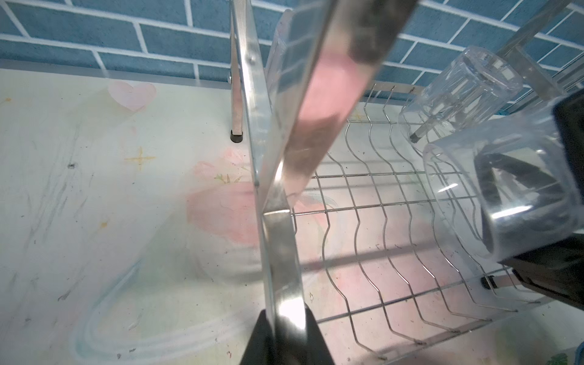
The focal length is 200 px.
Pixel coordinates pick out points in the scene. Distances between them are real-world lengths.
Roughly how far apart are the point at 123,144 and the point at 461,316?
17.47 inches

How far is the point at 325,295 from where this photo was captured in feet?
0.72

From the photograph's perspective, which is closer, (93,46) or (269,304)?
(269,304)

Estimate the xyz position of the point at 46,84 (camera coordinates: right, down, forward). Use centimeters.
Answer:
(-27.9, -12.7, 24.1)

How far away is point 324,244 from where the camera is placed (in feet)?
0.79

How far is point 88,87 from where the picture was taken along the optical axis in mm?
253

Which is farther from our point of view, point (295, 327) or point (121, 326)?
point (121, 326)

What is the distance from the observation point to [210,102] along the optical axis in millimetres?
287

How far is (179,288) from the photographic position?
0.19m

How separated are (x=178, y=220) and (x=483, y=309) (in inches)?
15.20

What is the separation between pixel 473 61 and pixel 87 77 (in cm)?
44.0

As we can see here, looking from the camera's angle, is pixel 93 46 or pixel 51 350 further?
pixel 93 46

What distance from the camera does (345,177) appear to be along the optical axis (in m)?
0.28

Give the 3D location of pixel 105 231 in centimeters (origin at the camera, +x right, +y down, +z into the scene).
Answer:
(-17.1, 2.9, 19.5)

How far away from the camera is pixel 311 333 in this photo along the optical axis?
6.9 centimetres

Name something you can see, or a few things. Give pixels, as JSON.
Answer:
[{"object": "clear glass", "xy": [505, 195]}]

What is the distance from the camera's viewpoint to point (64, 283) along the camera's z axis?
0.565ft

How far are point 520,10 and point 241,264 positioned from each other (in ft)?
1.76
